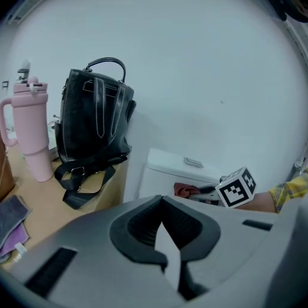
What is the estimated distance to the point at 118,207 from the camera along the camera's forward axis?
7.9 centimetres

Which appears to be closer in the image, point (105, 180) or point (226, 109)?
point (105, 180)

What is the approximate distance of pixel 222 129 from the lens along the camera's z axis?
1.399 feet

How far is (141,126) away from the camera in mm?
457

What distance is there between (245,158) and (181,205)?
0.769 metres

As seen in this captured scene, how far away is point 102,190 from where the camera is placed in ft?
0.742

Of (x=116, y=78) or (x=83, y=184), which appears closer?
(x=83, y=184)

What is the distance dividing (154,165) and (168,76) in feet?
1.348

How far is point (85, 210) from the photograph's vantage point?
16.4cm

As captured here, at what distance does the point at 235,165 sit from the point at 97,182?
0.808m

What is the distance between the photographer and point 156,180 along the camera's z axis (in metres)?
0.324

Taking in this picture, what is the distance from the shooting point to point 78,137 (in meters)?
0.214

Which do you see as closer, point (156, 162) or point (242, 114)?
point (156, 162)

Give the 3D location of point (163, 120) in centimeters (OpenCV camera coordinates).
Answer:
(4.8, -17.1, 43.7)

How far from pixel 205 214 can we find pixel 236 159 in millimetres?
695

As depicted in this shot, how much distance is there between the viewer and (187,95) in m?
0.379

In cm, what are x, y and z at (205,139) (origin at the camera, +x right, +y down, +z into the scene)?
(29.1, -8.4, 45.8)
